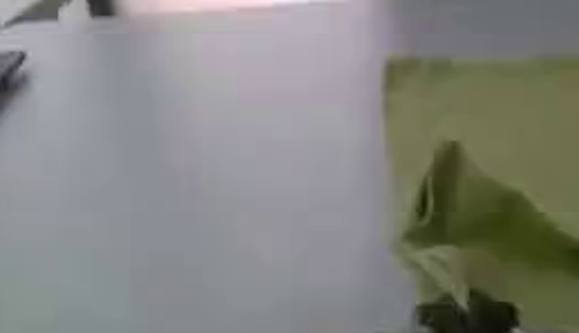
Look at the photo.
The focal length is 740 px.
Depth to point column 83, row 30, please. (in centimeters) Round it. 66cm.
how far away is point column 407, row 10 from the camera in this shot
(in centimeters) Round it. About 61cm.
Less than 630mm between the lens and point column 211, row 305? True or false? true
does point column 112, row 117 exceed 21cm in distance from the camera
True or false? true
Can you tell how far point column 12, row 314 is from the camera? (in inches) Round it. It's about 12in away.
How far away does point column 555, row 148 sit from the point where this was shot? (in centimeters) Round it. Roughly 36cm.
